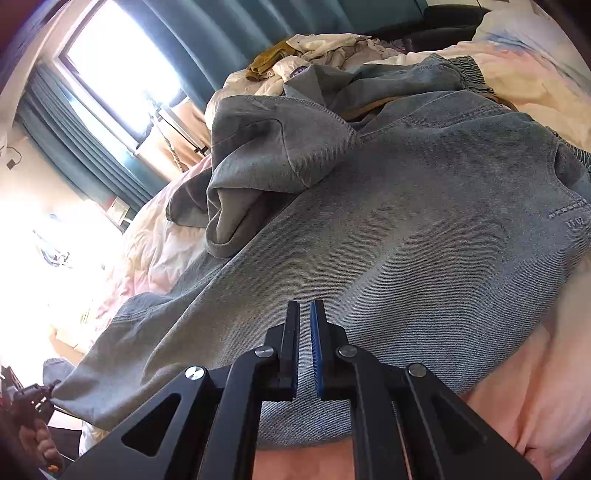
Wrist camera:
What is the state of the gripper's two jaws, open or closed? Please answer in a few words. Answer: Slightly open
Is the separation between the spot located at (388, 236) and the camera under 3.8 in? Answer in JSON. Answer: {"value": false}
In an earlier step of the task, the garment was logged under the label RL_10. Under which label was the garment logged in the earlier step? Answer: The garment was logged under the label RL_10.
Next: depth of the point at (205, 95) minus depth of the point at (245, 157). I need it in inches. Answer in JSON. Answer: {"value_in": 33.1}
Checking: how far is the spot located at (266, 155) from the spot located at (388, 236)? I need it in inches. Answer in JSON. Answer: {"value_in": 5.5}
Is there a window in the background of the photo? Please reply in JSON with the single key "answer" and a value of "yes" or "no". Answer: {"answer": "yes"}
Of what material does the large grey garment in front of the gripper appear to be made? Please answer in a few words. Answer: Woven or knitted fabric
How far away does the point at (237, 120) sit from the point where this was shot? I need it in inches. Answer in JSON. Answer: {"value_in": 9.1}
